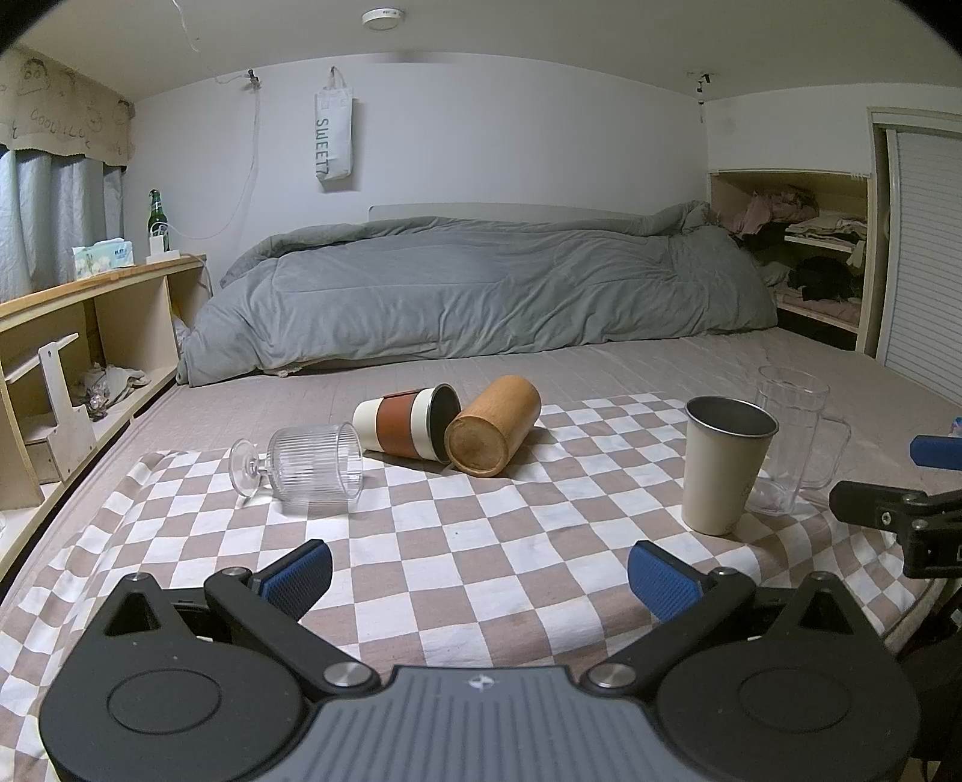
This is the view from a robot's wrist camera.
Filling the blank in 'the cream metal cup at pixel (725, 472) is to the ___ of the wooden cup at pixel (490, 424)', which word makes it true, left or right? right
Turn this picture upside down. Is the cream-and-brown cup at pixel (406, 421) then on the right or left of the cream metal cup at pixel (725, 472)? right
